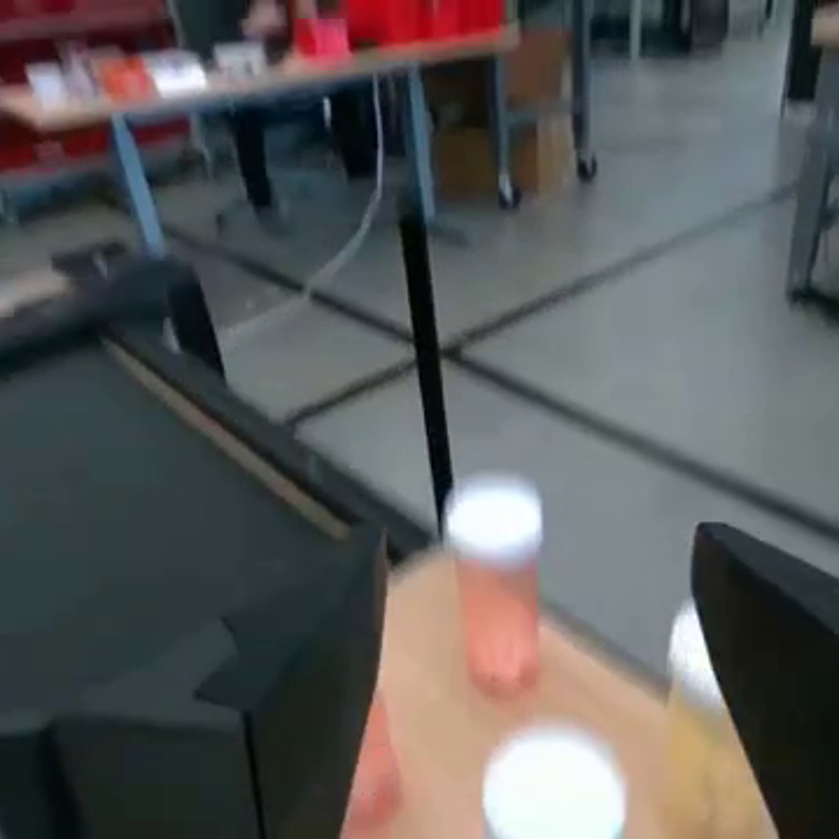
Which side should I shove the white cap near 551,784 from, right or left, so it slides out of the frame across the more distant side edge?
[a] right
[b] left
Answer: [a] right
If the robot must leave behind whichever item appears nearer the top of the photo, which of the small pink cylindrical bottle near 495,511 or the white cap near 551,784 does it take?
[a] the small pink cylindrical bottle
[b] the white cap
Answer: [b] the white cap
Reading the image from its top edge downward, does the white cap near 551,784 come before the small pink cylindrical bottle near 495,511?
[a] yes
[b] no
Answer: [b] no
